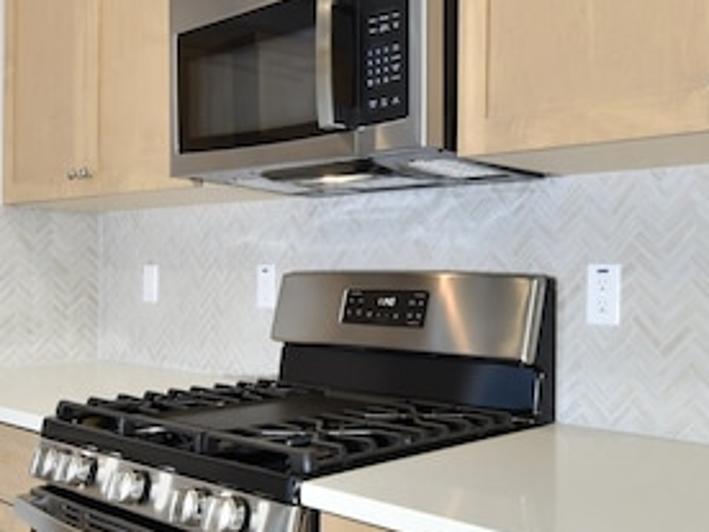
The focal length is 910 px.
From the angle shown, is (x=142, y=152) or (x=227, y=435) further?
(x=142, y=152)

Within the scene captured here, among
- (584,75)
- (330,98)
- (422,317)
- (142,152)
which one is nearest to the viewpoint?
(584,75)

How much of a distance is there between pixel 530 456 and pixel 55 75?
1754mm

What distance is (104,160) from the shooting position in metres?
2.32

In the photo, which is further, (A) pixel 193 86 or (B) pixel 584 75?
(A) pixel 193 86

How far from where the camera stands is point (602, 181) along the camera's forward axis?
1.62 m

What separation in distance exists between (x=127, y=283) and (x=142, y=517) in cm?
144

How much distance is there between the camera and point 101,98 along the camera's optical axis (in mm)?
2339

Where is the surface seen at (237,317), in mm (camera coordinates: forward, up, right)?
(2447, -136, -304)

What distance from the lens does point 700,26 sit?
1164 mm

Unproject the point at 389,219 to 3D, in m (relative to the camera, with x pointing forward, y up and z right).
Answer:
(2.02, 0.10, 0.08)

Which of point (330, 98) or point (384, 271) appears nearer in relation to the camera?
point (330, 98)

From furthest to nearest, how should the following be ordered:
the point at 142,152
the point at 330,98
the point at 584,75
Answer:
the point at 142,152 → the point at 330,98 → the point at 584,75

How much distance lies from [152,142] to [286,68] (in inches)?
22.1

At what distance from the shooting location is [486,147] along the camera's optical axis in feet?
4.65

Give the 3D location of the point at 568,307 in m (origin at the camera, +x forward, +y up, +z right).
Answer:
(1.66, -0.08, 0.40)

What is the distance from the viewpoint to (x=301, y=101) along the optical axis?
1.68m

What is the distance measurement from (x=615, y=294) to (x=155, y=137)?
1126 millimetres

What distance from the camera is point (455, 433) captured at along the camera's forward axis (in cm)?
149

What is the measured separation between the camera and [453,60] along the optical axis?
1474 millimetres

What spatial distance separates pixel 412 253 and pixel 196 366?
0.89m

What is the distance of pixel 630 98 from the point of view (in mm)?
1231

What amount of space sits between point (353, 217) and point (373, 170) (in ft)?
1.22
